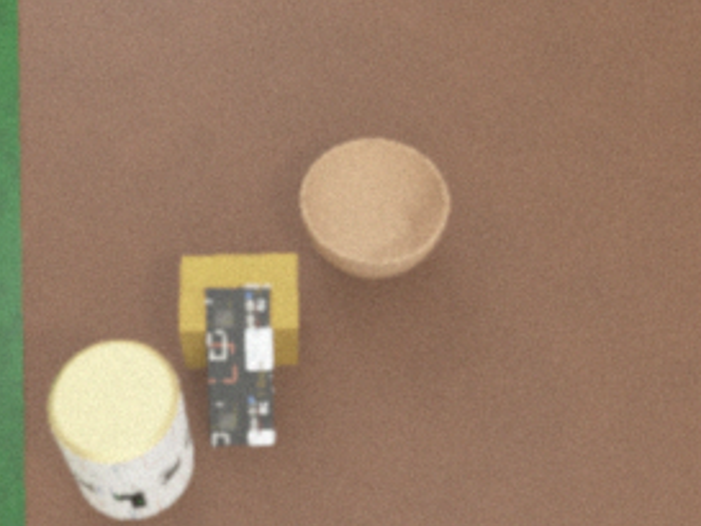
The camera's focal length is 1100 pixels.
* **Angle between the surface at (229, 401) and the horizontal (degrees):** 46
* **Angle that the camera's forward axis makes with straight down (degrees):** 30
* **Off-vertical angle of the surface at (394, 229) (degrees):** 89
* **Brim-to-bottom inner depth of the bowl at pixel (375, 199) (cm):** 5.1
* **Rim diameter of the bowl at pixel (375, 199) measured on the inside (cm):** 10.1
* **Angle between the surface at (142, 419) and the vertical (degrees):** 90
